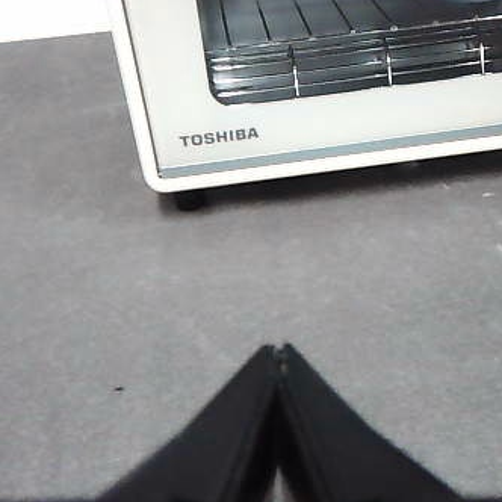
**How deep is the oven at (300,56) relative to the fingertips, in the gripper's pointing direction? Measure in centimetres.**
About 24.8 cm.

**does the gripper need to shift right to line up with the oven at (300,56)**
Yes.

